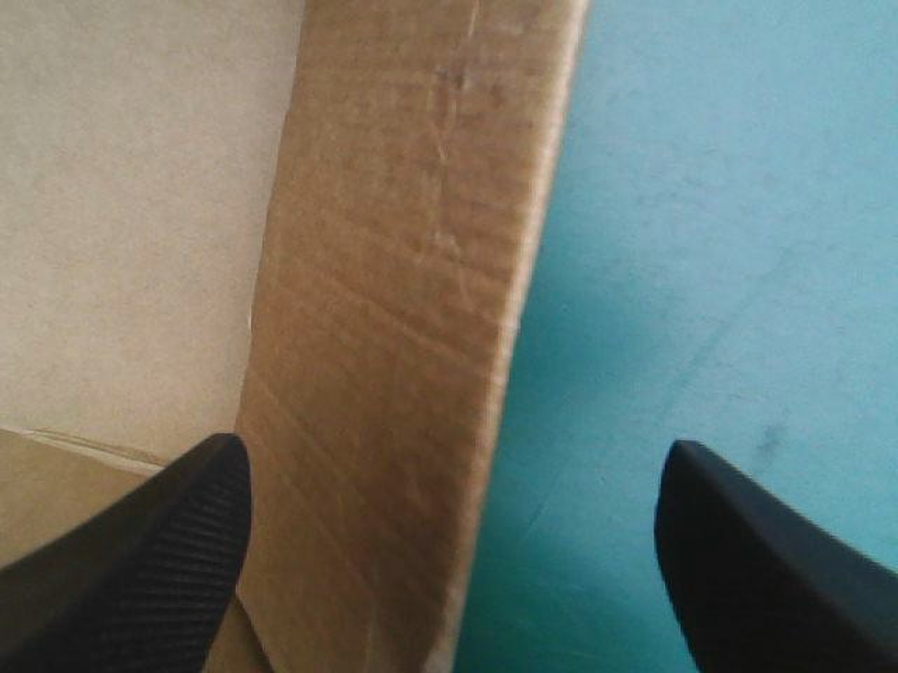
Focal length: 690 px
[request] Sideways move to line up with the box @ (185, 347), please. Measure in centimetres.
[reply] Left by 8.5 cm.
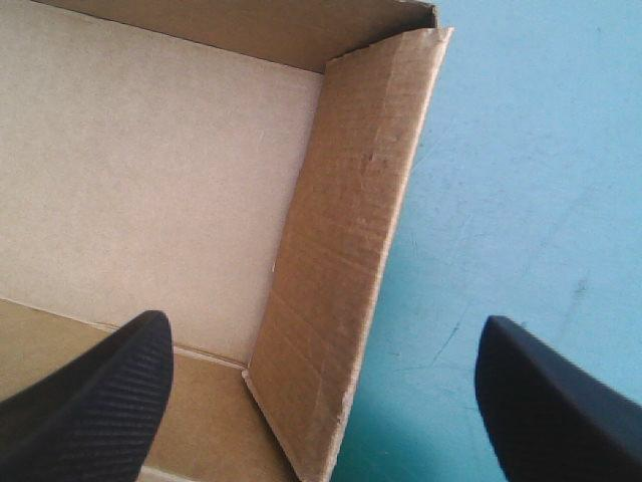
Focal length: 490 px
[request] Sideways move to line up with the box @ (206, 156), please. Measure in centimetres.
[reply] Left by 6.9 cm.
